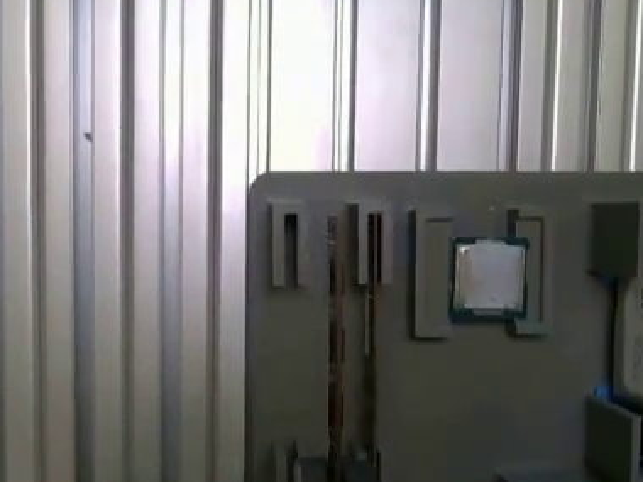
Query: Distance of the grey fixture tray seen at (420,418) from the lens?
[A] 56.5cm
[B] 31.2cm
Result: B
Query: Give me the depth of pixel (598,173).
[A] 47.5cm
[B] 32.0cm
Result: B
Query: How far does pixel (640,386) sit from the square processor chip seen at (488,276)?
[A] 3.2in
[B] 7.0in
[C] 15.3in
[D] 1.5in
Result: A
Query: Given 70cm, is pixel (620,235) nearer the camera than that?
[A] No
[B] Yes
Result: B
